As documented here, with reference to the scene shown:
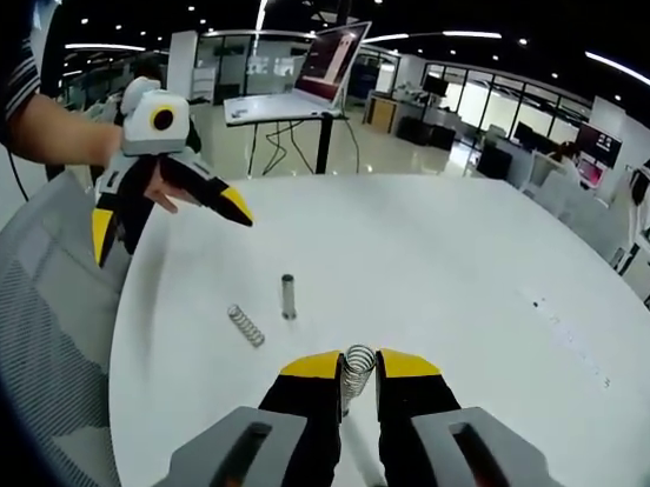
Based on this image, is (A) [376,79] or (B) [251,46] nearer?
(B) [251,46]

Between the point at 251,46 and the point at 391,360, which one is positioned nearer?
the point at 391,360

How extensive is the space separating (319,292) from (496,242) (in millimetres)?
394

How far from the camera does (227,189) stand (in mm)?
245

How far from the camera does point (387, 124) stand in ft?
14.637

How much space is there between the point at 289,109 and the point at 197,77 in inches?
210.10

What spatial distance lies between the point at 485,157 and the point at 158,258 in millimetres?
4758

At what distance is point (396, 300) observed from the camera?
29.5 cm

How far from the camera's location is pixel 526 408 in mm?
160

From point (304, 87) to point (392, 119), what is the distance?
4.407 m

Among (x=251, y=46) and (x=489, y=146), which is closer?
(x=489, y=146)

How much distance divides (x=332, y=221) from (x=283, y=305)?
0.683 ft

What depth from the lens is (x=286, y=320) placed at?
25.8cm

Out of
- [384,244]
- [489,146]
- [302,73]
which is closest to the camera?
[384,244]

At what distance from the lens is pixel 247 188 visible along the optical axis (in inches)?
19.71

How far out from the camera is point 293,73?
4.414m

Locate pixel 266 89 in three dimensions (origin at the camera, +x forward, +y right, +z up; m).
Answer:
(4.492, -1.319, 3.243)

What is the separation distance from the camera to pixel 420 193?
1.904 feet

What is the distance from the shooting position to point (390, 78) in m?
4.734

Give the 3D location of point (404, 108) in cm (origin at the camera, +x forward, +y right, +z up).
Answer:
(425.4, 151.2, 269.1)

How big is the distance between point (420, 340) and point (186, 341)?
253mm

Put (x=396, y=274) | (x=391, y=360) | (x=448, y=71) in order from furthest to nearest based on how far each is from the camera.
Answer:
(x=448, y=71) > (x=396, y=274) > (x=391, y=360)

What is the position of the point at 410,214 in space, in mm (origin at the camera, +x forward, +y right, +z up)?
(481, 171, 59)
